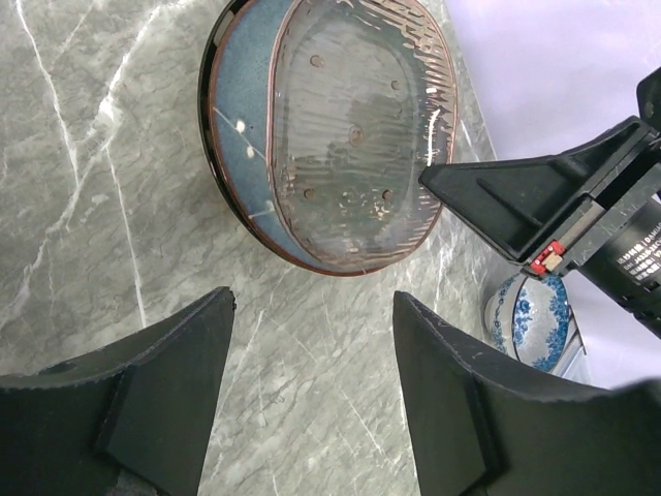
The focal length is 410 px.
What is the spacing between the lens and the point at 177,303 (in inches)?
10.76

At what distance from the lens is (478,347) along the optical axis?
92 millimetres

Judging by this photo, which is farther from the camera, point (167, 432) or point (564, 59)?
point (564, 59)

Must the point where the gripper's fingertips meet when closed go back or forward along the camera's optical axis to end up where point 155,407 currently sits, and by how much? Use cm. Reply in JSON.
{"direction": "back", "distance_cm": 6.5}

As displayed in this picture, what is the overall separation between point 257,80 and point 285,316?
17.4 cm

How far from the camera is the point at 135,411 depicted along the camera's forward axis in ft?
0.25

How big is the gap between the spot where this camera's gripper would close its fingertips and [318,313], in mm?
193

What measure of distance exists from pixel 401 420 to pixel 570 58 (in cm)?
40.7

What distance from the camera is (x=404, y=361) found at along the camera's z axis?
0.13 meters

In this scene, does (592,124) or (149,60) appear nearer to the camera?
(149,60)

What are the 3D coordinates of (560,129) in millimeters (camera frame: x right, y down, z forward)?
(266, -139, 460)

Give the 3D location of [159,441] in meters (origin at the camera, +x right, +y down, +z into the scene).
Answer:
(-0.037, 0.041, 0.087)

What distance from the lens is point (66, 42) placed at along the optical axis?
0.778 ft

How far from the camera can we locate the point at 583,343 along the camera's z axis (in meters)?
0.60

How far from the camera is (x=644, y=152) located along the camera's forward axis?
0.722 ft

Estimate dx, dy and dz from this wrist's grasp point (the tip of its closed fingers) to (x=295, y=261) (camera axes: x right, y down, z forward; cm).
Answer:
(-1.7, -1.0, 12.7)

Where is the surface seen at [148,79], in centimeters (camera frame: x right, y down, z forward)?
(-11.9, -11.2, 26.3)

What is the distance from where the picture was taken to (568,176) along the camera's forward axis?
0.23m

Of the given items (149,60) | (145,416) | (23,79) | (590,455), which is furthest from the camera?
(149,60)

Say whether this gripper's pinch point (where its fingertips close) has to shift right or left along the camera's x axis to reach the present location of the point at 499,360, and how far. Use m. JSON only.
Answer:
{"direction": "right", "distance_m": 0.042}

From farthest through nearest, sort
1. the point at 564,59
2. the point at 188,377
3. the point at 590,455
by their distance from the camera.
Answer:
1. the point at 564,59
2. the point at 188,377
3. the point at 590,455

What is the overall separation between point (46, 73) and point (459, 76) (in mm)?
385

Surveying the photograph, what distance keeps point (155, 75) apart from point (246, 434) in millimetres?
261

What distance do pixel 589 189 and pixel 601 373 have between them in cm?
52.1

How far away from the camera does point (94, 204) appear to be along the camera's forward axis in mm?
245

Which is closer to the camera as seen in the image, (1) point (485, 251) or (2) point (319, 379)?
(2) point (319, 379)

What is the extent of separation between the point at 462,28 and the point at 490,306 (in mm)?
314
